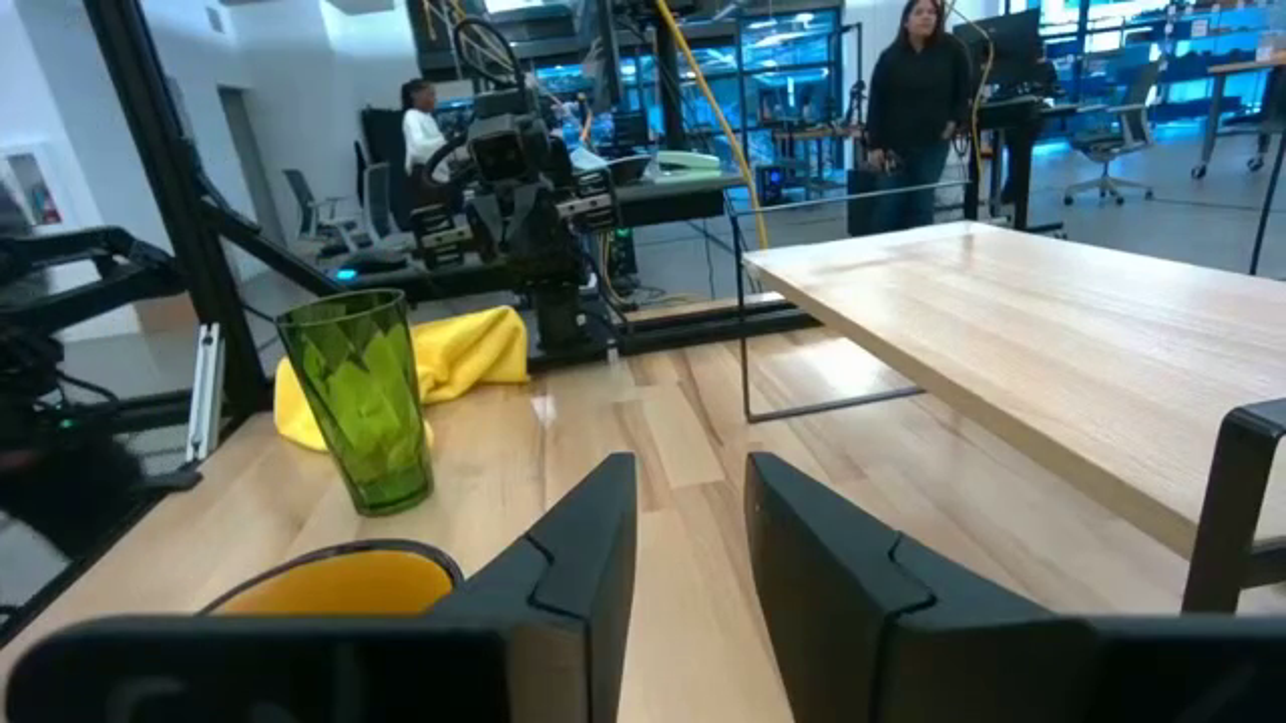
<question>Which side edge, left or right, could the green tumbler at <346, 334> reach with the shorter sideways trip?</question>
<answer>Left</answer>
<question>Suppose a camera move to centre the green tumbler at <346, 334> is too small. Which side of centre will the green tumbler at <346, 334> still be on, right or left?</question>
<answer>Left</answer>
